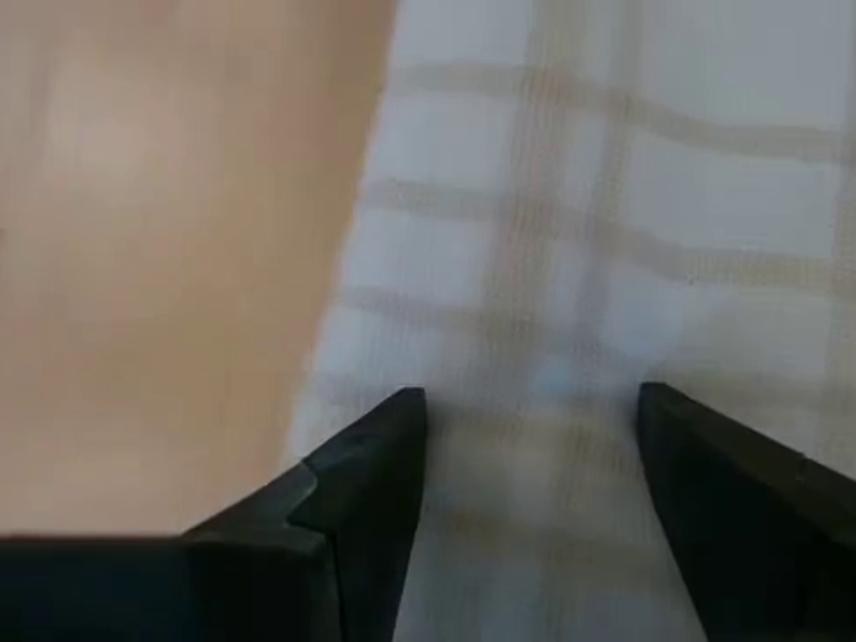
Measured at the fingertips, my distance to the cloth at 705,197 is 7 centimetres.
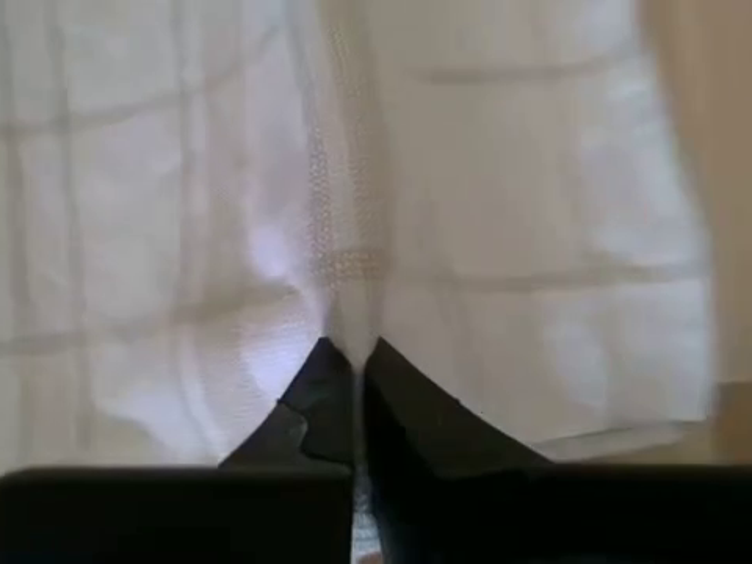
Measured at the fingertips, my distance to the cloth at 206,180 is 10 centimetres.
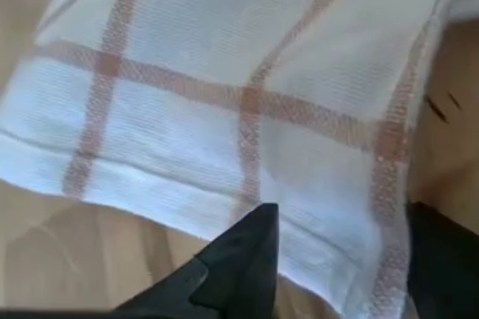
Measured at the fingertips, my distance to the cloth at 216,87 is 6 centimetres.
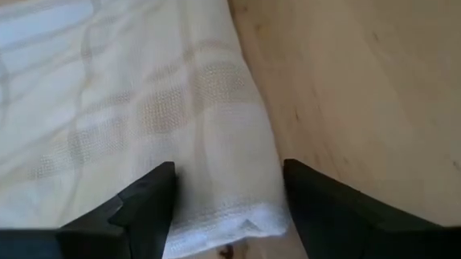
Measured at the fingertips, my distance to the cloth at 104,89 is 9 centimetres.
